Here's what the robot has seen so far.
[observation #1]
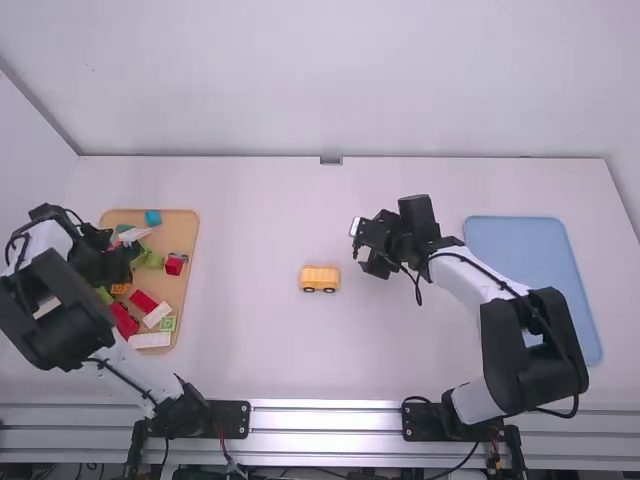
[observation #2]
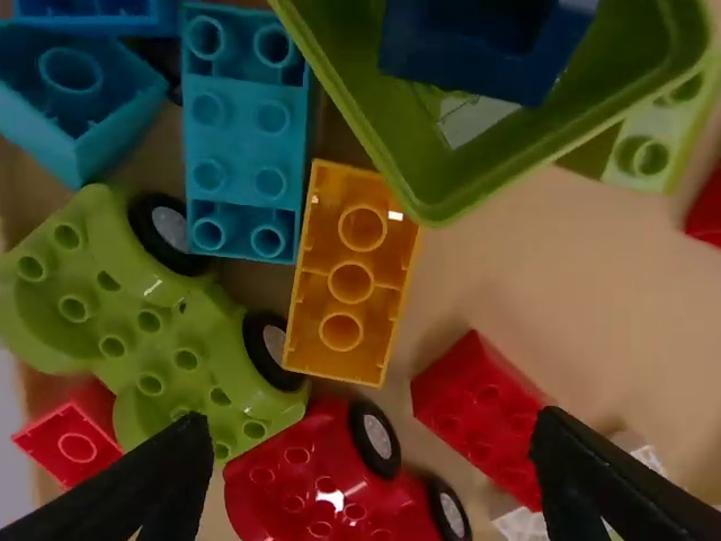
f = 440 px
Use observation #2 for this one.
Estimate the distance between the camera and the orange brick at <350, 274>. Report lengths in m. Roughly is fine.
0.13

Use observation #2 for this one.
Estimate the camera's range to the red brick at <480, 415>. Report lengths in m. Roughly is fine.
0.15

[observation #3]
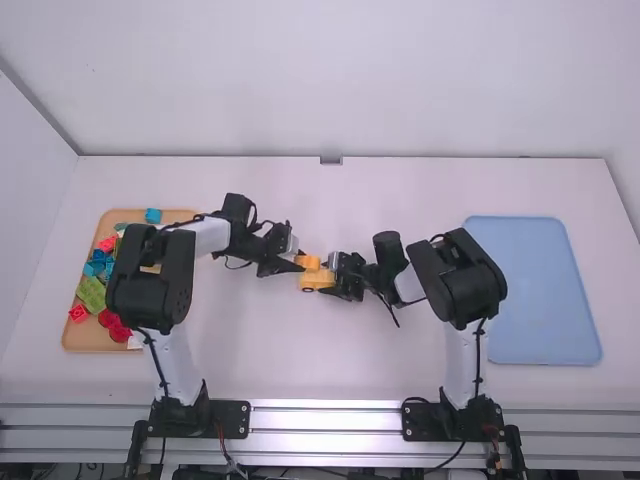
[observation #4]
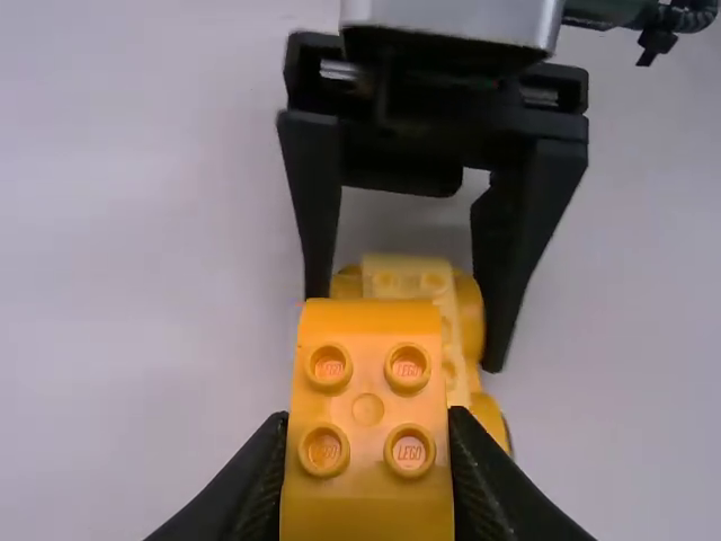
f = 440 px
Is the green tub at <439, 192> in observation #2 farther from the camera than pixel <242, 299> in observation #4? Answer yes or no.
No

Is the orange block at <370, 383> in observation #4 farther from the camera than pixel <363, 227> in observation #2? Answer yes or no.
No

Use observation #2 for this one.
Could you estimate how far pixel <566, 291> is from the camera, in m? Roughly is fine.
0.15

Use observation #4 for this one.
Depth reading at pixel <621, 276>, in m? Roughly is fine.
0.20

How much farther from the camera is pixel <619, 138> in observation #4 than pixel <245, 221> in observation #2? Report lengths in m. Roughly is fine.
0.13

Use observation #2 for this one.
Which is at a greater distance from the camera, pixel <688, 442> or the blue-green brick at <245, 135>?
pixel <688, 442>

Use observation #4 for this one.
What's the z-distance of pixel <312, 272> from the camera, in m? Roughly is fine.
0.14

